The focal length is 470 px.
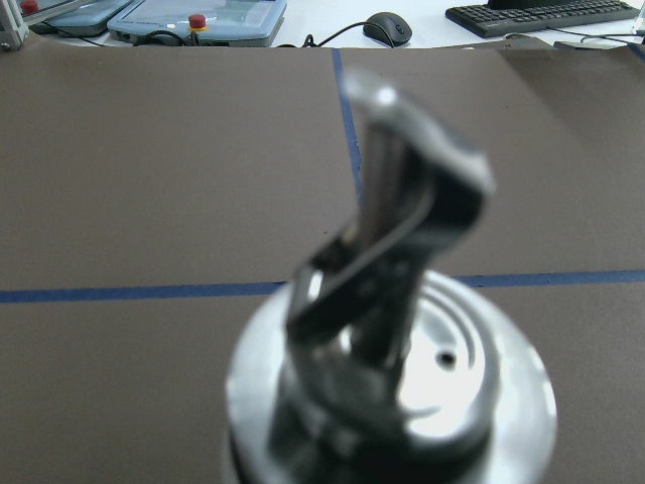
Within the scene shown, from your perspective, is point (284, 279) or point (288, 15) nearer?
point (284, 279)

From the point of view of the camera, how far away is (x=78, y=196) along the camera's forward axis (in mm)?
362

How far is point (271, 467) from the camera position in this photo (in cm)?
18.3

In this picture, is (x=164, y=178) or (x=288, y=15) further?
(x=288, y=15)

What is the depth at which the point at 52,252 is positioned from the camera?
1.042 ft

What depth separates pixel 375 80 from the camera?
515mm

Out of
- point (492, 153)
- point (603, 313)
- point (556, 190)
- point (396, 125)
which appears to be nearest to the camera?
point (396, 125)

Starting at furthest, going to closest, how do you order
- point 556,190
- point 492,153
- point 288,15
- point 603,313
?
point 288,15 → point 492,153 → point 556,190 → point 603,313

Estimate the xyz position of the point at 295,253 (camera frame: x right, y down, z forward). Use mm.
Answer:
(-20, 9, 326)

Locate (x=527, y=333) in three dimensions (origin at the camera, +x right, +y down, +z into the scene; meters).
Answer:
(0.124, 0.056, 0.284)

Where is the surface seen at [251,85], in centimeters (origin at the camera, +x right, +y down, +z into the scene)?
(-8.0, -17.1, 51.3)

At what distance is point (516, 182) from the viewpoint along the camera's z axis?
0.399 m

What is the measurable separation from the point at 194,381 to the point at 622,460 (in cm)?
22.2

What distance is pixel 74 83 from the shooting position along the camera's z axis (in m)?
0.500

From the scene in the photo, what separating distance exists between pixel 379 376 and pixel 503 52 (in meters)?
0.554

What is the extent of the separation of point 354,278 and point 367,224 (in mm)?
21

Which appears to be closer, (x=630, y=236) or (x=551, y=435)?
(x=551, y=435)

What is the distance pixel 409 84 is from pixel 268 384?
1.355 ft

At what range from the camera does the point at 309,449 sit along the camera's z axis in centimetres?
18.4

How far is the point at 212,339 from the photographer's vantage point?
0.272m

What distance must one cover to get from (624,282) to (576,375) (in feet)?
0.312

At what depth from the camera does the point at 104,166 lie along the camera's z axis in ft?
1.285

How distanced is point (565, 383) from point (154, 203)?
0.998 ft
